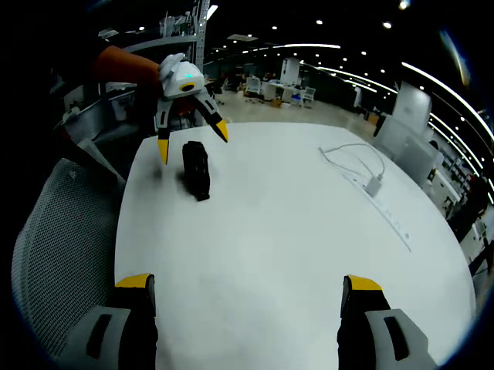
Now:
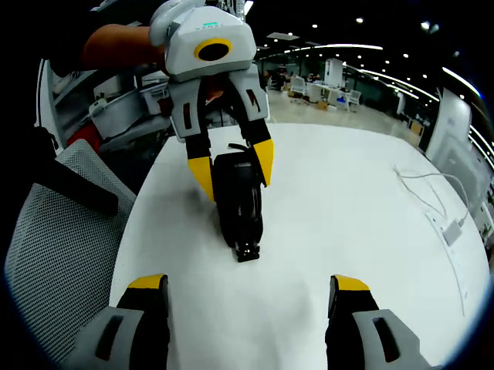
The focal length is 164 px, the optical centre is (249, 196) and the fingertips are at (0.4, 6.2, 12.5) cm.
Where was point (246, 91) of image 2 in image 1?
[205, 101]
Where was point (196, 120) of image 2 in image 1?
[166, 120]
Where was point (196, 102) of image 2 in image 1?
[168, 111]
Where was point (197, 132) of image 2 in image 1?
[165, 127]
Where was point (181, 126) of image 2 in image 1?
[158, 123]
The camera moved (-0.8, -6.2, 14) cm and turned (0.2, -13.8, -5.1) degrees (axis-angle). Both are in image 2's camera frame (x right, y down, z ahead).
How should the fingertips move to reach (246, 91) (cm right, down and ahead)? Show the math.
Match in image 1: (205, 101)
Lens distortion: too large to triangulate
Depth by eye: about 13.6 cm
Right of the camera: about -0.3 cm
Down from the camera: about -10.3 cm
Offset = (right, down, depth) - fingertips = (-0.3, -10.3, 13.6) - (0.4, 6.2, 12.5) = (-0.7, -16.5, 1.1) cm
Would closing now pinch that exact spot? no
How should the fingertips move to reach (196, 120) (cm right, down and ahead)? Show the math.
Match in image 1: (166, 120)
Lens distortion: too large to triangulate
Depth by eye: about 14.0 cm
Right of the camera: about -5.1 cm
Down from the camera: about -7.3 cm
Offset = (right, down, depth) - fingertips = (-5.1, -7.3, 14.0) - (0.4, 6.2, 12.5) = (-5.5, -13.5, 1.5) cm
Would closing now pinch that exact spot? no
